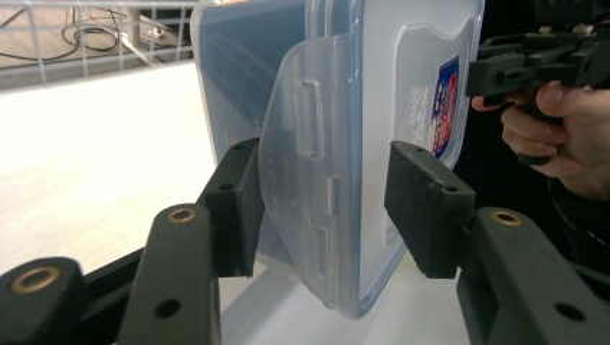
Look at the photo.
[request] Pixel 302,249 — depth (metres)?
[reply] 0.135 m
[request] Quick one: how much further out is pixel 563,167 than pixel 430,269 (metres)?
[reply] 0.167 m
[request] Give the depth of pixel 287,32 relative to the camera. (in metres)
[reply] 0.103 m
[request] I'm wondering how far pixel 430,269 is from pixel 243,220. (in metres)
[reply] 0.054 m
